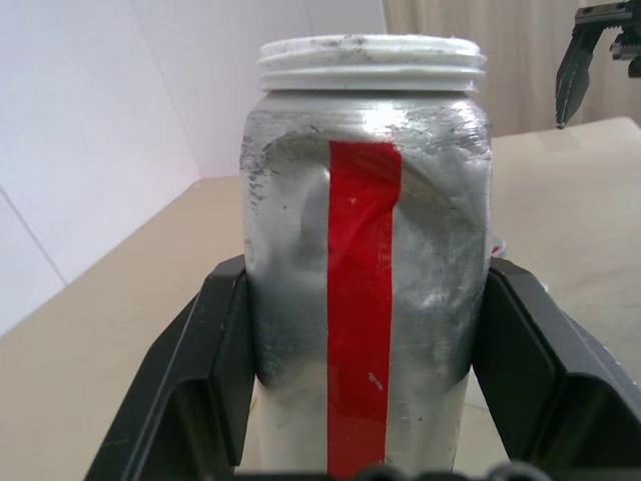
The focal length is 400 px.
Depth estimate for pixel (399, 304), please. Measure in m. 0.068 meters
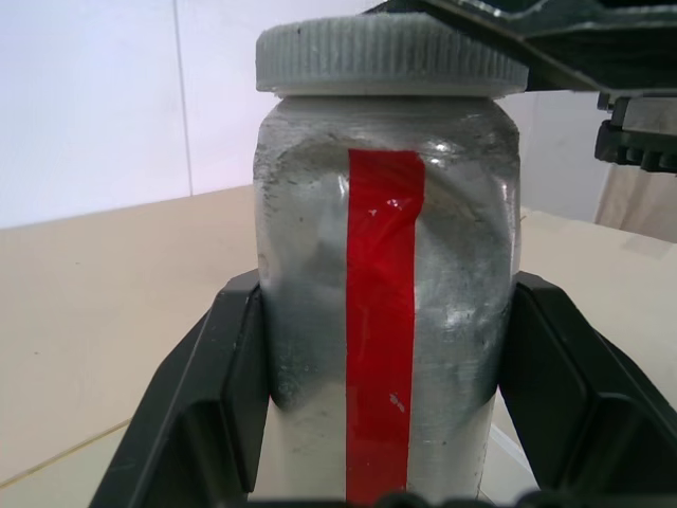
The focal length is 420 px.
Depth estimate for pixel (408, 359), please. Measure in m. 0.071 meters
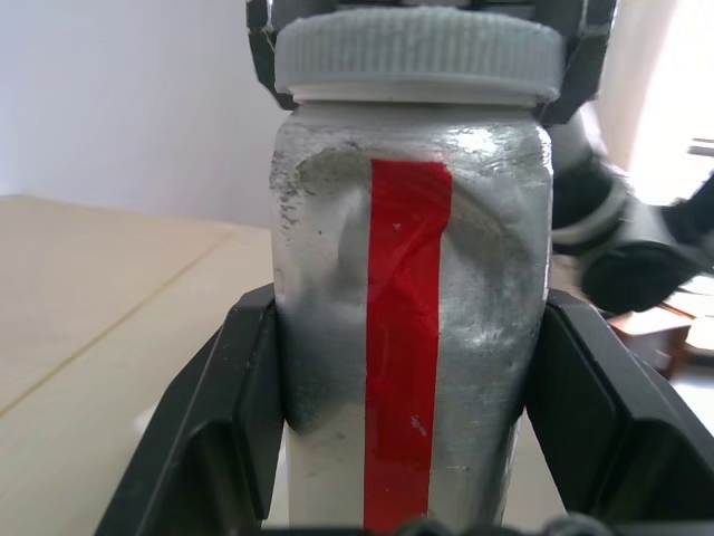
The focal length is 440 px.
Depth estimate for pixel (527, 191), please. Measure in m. 0.066 meters
